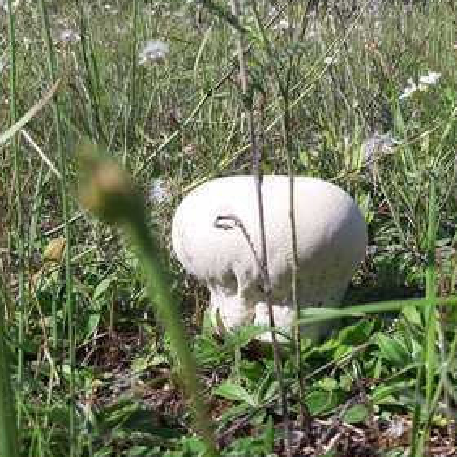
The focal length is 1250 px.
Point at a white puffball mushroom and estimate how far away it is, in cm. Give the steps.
Pixel: (239, 247)
Endpoints: (172, 242), (365, 250)
Span in the image = √((365 - 172)² + (250 - 242)²) = 193 px
Actual span ≈ 14.0 cm
Distance from the camera = focal length · actual span / span in the image = 1250 · 14.0 / 193 = 90.7 cm
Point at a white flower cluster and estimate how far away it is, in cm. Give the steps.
Pixel: (420, 85)
Endpoints: (399, 96), (439, 73)
Span in the image = √((439 - 399)² + (96 - 73)²) = 46 px
Actual span ≈ 4.3 cm
Distance from the camera = focal length · actual span / span in the image = 1250 · 4.3 / 46 = 116.8 cm
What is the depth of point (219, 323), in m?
0.929
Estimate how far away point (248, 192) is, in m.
0.903
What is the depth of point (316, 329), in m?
0.923
